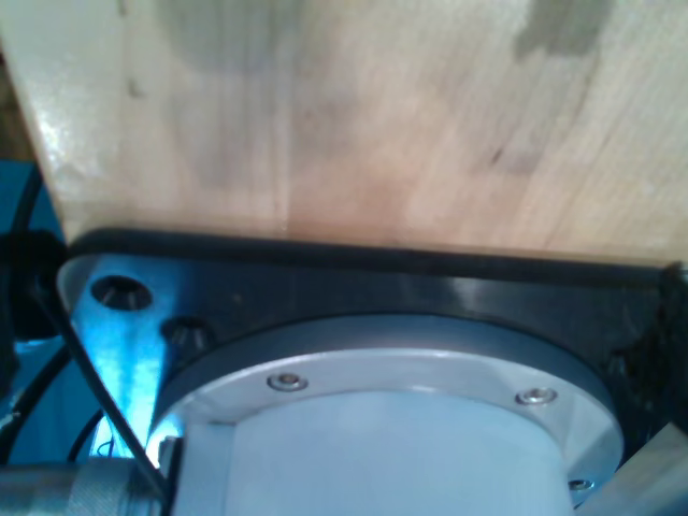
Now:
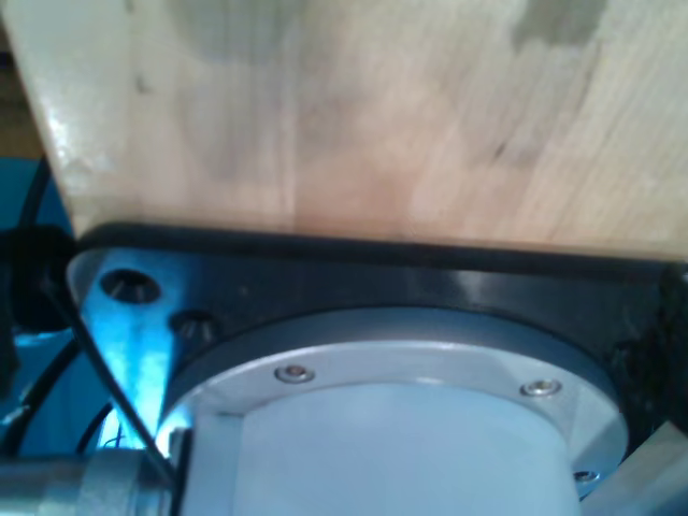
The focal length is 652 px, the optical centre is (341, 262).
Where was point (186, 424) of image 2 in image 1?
[177, 432]
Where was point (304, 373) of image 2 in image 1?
[298, 381]
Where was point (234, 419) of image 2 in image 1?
[226, 428]
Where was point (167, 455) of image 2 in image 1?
[157, 465]
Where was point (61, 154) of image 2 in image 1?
[52, 158]
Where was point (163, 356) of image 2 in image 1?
[155, 363]
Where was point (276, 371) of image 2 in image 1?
[269, 379]
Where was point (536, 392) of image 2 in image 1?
[532, 401]
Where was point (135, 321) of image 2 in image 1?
[127, 329]
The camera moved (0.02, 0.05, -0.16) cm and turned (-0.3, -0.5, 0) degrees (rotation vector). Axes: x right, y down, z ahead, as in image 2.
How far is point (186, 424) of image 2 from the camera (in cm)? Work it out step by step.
Match in image 1: (177, 432)
Lens distortion: small
With the camera's turn undone = (177, 432) rotated by (0.3, 0.5, 0) degrees = (183, 428)
Disparity in y = 428 − 424 = 4 px, too small to triangulate
Depth by eye ≈ 15.1 cm
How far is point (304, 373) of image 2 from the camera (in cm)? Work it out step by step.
Match in image 1: (298, 381)
Lens distortion: small
With the camera's turn undone = (298, 381) rotated by (0.3, 0.5, 0) degrees = (304, 377)
Disparity in y = 377 − 373 = 4 px, too small to triangulate
Depth by eye ≈ 14.0 cm
